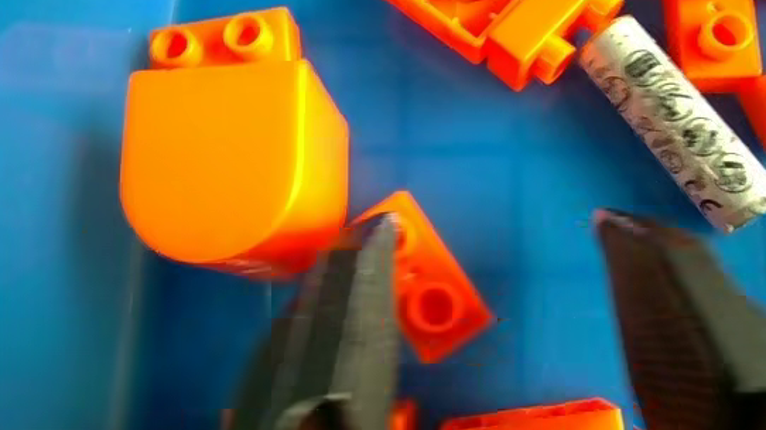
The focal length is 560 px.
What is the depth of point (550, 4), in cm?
11.6
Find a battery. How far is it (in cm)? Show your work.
Position in the image: (693, 142)
Endpoints: (598, 32), (756, 217)
Span in pixels = √((756 - 598)² + (217 - 32)²) = 243 px
Actual span ≈ 4.8 cm
Depth = focal length × actual span / span in pixels = 560 × 4.8 / 243 = 11.1 cm
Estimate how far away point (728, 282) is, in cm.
7.2
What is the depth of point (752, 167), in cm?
10.5
